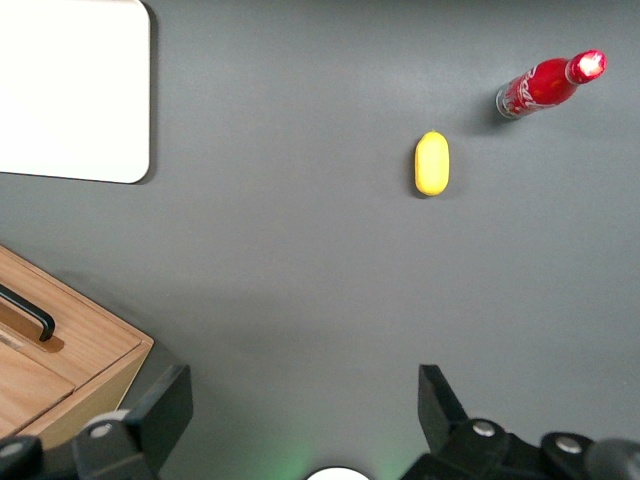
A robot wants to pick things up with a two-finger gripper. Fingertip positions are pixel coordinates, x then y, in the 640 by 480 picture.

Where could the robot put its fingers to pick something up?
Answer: [[406, 165], [452, 164]]

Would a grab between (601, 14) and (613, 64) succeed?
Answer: No

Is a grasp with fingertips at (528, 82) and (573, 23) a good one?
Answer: No

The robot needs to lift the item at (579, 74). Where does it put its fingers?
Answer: [[559, 52], [575, 99]]

